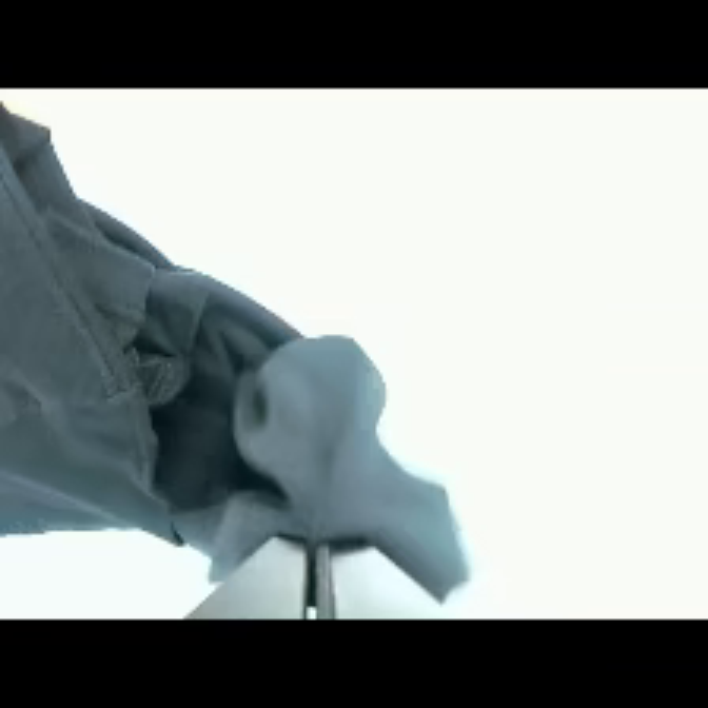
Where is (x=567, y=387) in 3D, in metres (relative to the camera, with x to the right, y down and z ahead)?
(0.157, -0.004, 0.437)

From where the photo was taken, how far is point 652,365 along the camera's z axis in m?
0.413

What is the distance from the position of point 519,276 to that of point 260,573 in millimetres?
363

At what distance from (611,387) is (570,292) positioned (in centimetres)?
6.4

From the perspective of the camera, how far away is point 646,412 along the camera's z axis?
412 mm

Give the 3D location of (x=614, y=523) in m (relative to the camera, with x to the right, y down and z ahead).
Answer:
(0.175, 0.074, 0.413)

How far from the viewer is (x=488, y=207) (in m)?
0.482

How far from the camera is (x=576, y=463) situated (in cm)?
42.9

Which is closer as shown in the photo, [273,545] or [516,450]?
[273,545]

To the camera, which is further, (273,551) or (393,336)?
(393,336)

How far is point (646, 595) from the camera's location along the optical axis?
15.73 inches

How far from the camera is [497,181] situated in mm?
480

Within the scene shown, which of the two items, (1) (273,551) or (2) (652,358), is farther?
(2) (652,358)

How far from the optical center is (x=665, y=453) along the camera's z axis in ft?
1.323

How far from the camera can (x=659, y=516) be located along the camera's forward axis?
0.401 metres

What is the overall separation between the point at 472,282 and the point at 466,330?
32 mm

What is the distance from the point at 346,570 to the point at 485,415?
32.6 centimetres

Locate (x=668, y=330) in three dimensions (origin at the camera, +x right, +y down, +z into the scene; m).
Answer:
(0.204, -0.036, 0.410)

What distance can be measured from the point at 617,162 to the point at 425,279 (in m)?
0.137

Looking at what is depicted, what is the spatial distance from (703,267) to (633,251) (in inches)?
1.53

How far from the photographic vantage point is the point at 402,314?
0.501 meters
